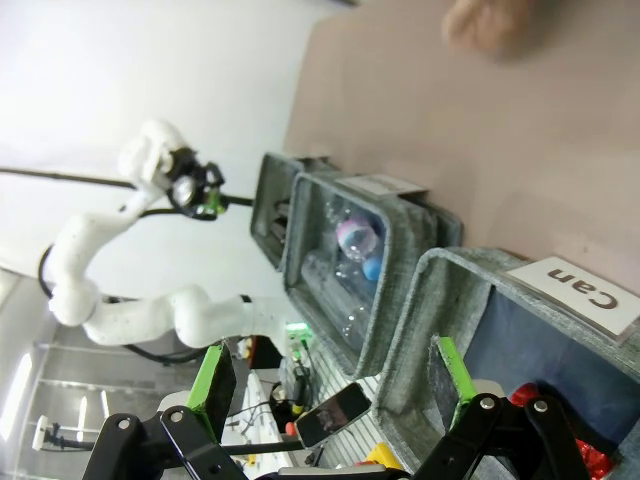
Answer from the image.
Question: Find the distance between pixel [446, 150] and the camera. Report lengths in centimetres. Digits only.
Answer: 43.7

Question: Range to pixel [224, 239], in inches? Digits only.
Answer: 65.5

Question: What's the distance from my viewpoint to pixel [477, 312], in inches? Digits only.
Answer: 14.1

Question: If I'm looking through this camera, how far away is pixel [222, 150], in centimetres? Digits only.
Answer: 140.7

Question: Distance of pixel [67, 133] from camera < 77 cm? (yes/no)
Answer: no

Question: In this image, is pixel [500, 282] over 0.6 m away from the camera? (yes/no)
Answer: no

